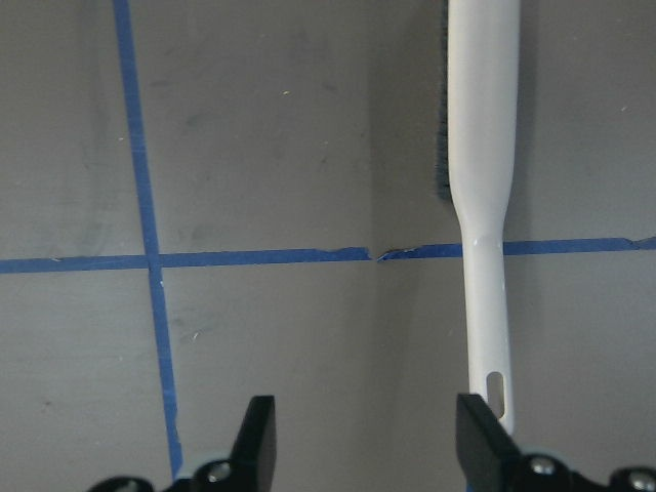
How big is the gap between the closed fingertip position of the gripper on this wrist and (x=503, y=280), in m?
0.16

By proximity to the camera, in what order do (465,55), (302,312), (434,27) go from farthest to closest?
(302,312) > (434,27) > (465,55)

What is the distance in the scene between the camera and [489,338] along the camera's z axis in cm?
28.1

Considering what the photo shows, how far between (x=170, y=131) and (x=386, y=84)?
14.8 centimetres

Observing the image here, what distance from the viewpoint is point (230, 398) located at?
14.46 inches

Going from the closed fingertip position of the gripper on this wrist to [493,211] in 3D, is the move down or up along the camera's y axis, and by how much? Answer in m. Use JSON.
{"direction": "up", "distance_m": 0.079}

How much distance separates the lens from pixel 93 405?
1.199 ft

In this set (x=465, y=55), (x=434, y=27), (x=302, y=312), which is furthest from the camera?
(x=302, y=312)

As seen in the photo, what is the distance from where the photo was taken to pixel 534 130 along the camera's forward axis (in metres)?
0.33

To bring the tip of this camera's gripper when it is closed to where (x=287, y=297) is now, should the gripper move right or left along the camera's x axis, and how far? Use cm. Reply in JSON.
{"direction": "left", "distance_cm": 4.3}

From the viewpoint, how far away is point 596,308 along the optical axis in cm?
35.7

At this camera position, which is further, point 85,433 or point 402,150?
point 85,433

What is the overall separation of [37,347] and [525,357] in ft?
1.21

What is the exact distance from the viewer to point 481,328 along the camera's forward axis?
11.15 inches

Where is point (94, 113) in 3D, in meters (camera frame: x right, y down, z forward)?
(-0.155, -0.089, 0.315)

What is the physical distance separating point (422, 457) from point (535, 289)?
16.2cm

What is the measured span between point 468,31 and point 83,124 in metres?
0.25

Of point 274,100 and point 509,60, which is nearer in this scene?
point 509,60

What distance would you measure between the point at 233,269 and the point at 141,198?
3.12 inches

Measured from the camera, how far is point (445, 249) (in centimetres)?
34.4

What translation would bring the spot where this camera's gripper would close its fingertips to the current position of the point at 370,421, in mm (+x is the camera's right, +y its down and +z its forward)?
(20, 80, 215)

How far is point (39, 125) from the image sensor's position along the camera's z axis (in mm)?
315

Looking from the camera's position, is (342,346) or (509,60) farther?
(342,346)

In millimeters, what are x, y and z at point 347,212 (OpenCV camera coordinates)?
(13, -25, 335)

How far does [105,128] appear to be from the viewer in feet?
1.04

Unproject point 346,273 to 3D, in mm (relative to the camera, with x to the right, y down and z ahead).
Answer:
(13, 18, 346)

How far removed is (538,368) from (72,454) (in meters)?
0.37
